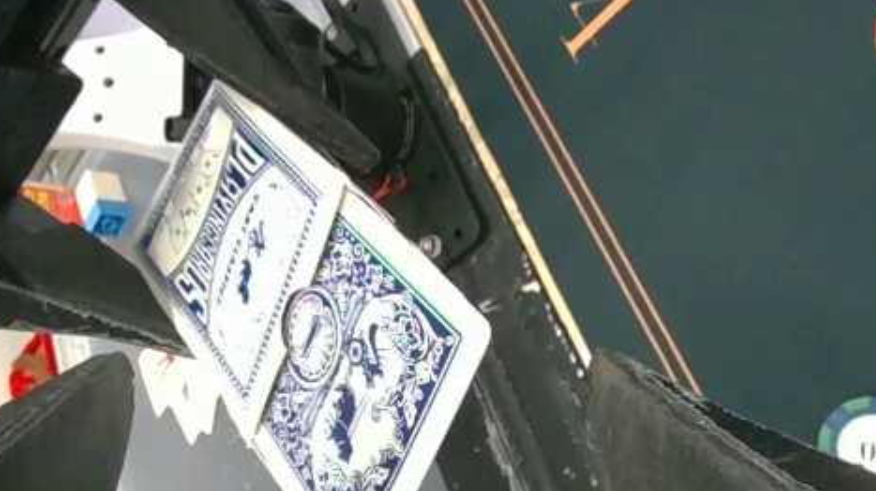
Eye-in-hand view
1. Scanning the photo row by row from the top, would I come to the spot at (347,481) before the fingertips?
No.
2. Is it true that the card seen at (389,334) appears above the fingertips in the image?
Yes.
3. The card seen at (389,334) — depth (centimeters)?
About 15 centimeters from the camera.
